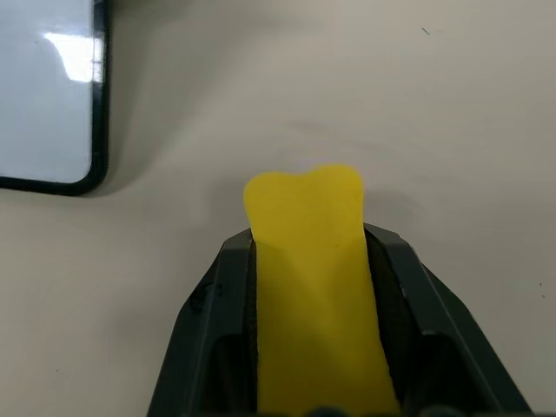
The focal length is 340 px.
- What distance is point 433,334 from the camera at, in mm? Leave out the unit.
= 61
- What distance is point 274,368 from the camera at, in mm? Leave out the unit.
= 75
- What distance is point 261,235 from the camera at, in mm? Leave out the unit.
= 89
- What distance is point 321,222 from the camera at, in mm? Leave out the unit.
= 90
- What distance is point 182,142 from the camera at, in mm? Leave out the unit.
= 132
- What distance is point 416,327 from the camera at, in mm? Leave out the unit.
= 62
